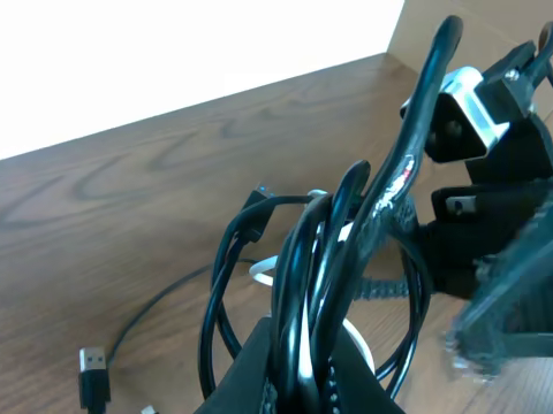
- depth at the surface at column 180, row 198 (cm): 51.9
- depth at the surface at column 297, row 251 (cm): 8.4
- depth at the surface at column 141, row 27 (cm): 51.3
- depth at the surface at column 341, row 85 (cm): 79.7
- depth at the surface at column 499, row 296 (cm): 12.3
